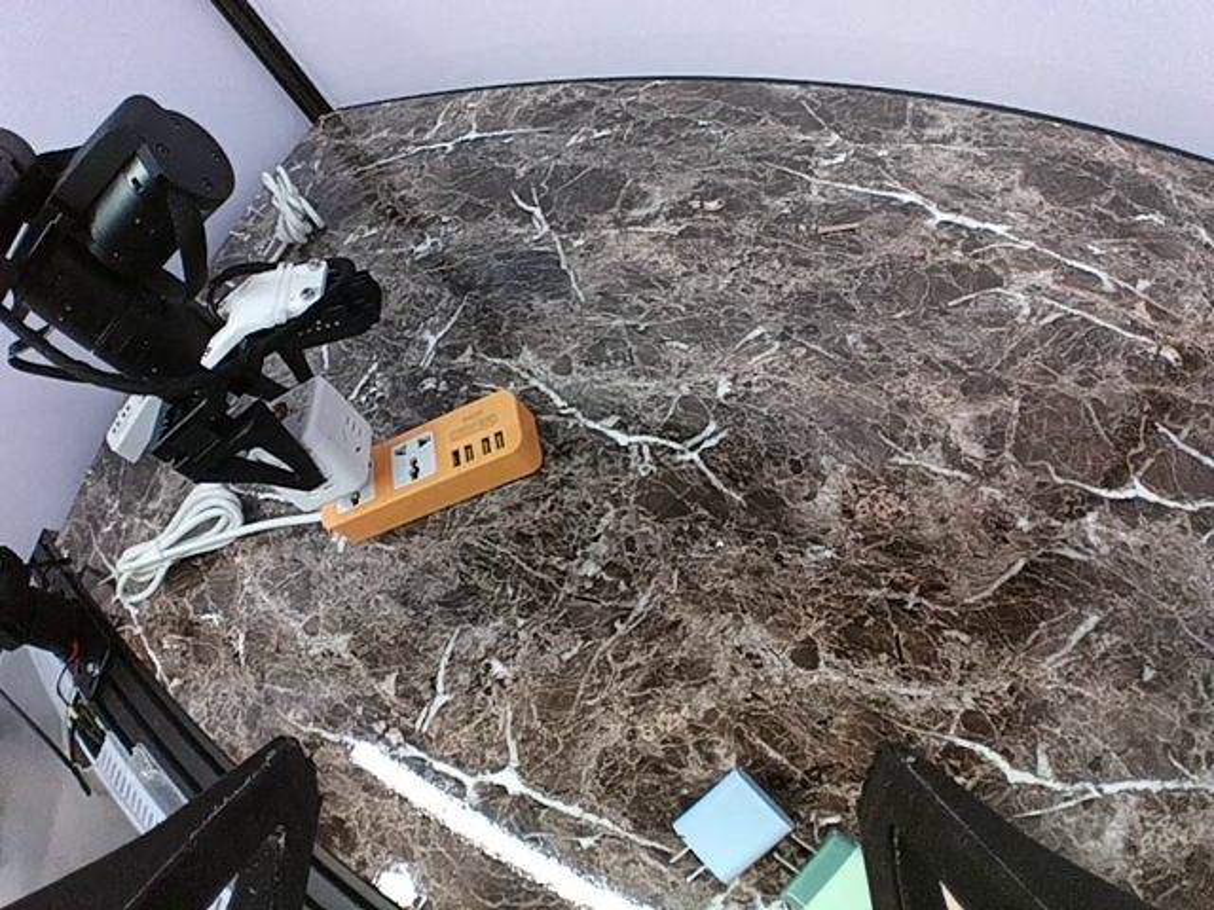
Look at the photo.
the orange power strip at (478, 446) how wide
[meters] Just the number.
0.055
